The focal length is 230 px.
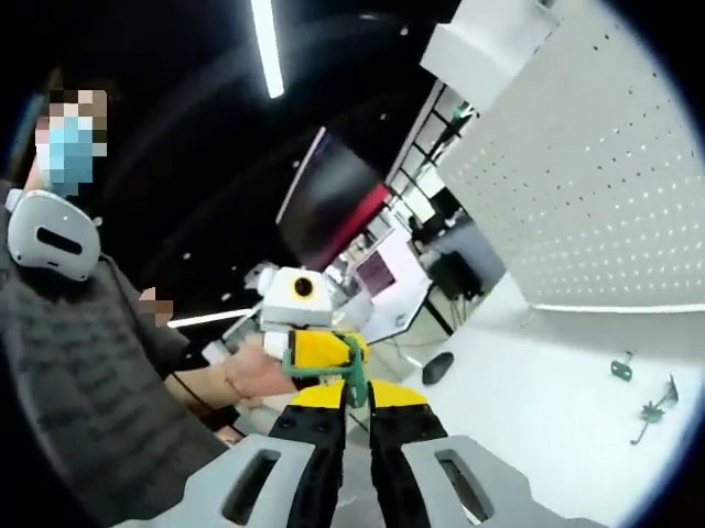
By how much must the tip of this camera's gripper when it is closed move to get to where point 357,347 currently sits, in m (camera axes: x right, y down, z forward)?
(-0.011, -0.012, 0.003)

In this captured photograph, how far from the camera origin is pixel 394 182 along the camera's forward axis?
572.9 centimetres

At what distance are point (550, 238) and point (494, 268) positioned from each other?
225.3 centimetres

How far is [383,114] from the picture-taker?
114.17 inches

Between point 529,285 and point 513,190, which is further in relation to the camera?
point 529,285

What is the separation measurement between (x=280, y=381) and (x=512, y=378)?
371mm

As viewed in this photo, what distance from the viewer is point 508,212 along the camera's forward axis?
1.076ft

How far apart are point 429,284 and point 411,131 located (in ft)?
13.75

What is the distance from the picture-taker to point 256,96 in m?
1.50

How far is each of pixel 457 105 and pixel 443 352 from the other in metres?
3.82

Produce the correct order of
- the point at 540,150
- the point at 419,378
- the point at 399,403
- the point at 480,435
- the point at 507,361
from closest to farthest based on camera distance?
the point at 399,403, the point at 540,150, the point at 480,435, the point at 507,361, the point at 419,378

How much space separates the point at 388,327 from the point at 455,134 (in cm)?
391.0

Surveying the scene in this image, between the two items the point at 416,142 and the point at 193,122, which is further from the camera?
the point at 416,142

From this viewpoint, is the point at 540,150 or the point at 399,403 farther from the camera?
the point at 540,150

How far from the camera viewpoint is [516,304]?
0.48m

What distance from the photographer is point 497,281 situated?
2245 mm

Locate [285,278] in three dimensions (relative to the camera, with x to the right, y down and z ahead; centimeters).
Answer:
(-7.7, 0.7, 24.6)

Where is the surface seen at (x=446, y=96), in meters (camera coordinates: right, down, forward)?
(1.430, -2.809, 2.723)

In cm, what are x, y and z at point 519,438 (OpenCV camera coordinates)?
(22.1, 22.6, 19.7)

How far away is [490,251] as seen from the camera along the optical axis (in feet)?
6.96

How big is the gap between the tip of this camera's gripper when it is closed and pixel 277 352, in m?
0.09

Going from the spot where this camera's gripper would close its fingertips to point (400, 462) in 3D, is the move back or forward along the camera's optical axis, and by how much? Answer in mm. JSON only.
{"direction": "back", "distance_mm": 79}

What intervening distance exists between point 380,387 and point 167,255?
344.5 cm

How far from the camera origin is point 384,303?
99.8 cm

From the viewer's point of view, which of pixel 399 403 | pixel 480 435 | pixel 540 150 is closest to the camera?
pixel 399 403

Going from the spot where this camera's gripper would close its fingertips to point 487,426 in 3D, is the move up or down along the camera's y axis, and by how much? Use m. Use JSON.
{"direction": "down", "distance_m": 0.185}

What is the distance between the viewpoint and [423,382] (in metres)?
0.50
